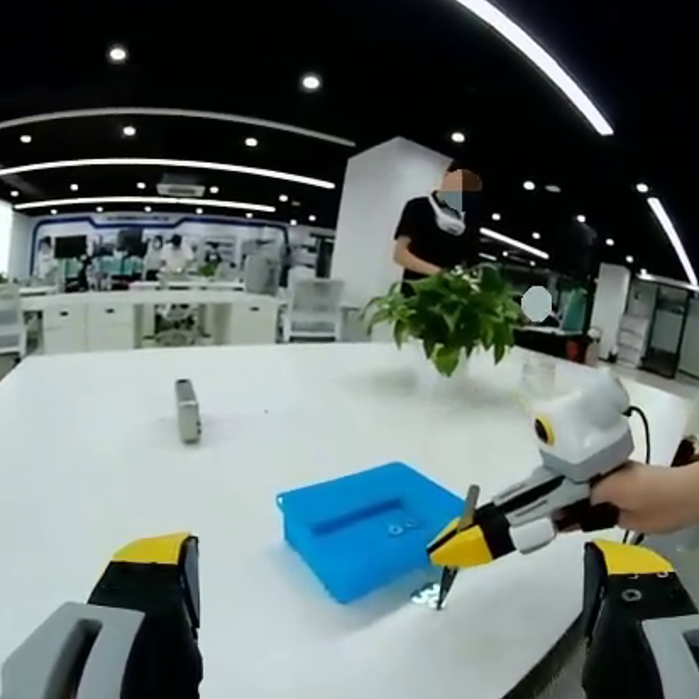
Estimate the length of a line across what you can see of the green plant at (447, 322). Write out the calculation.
Real size ≈ 31.2 cm
Edges: (395, 336), (517, 305)
Size in pixels = √((517 − 395)² + (336 − 305)²) = 126 px
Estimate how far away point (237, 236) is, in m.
5.107
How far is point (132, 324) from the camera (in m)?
2.033
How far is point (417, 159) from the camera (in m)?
3.010
